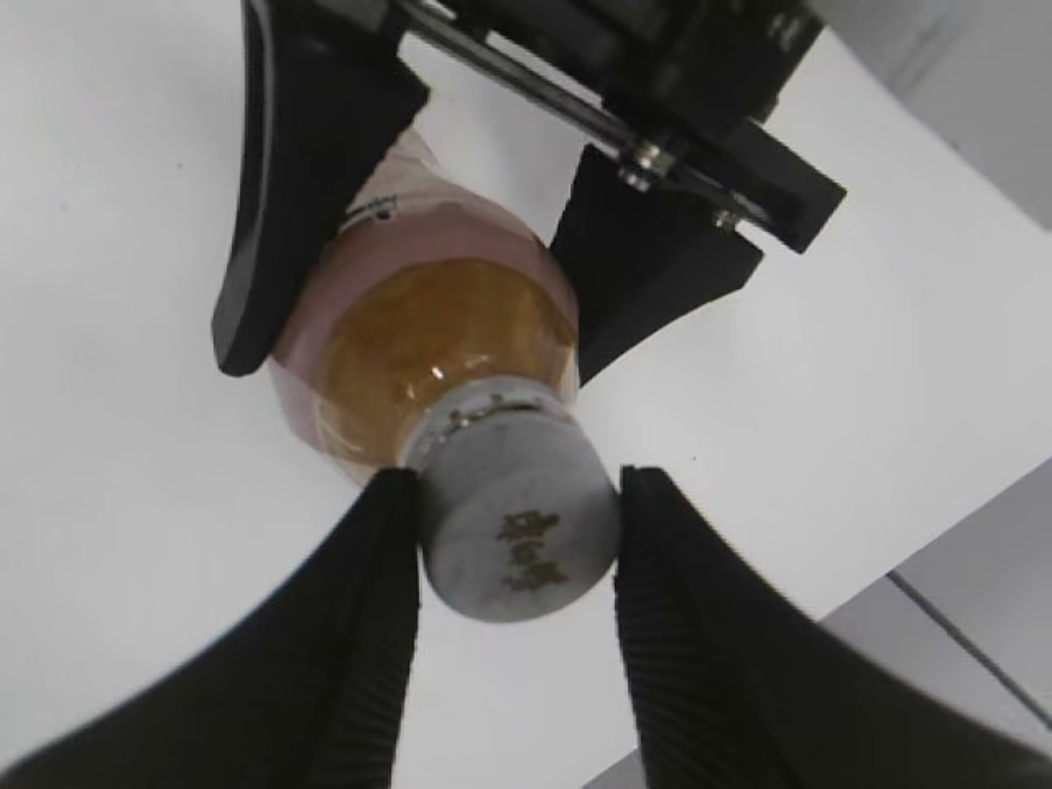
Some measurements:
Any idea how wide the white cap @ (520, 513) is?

About 2.7 centimetres across.

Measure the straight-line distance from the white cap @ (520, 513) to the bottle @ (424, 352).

roughly 3.9 centimetres

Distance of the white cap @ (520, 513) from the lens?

Estimated at 10.9 centimetres.

